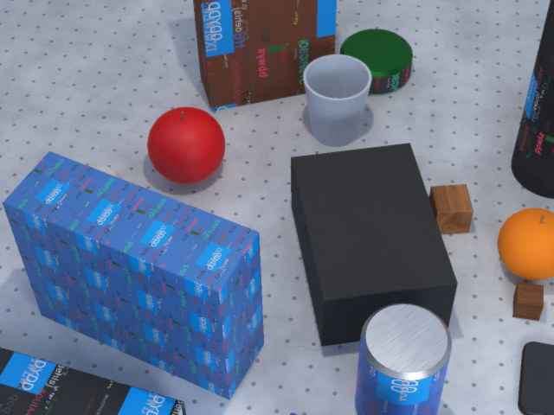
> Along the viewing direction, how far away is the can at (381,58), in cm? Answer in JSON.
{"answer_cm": 113.1}
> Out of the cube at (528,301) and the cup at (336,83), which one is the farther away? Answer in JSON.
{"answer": "cup"}
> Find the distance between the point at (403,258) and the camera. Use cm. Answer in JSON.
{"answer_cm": 89.0}
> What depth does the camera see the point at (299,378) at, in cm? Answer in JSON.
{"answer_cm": 89.6}
